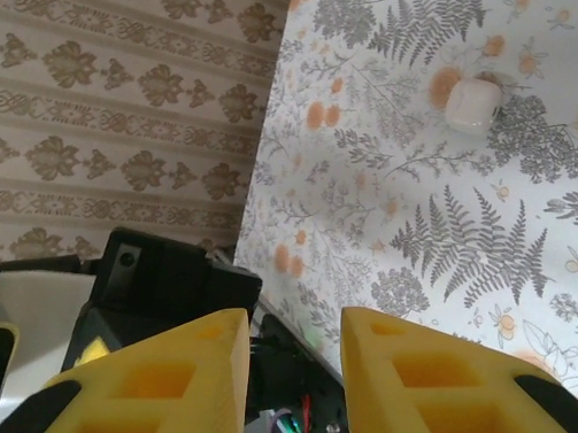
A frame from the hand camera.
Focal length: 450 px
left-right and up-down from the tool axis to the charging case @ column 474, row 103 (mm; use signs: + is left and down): (-153, 45)
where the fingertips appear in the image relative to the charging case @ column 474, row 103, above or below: below
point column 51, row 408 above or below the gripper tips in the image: below
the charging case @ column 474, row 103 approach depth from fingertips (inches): 11.1
